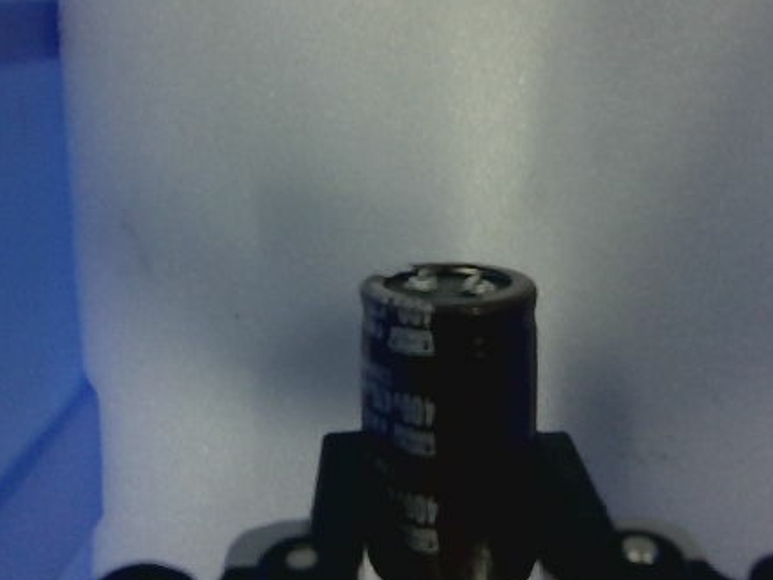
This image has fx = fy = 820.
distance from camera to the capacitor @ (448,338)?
12.7 centimetres
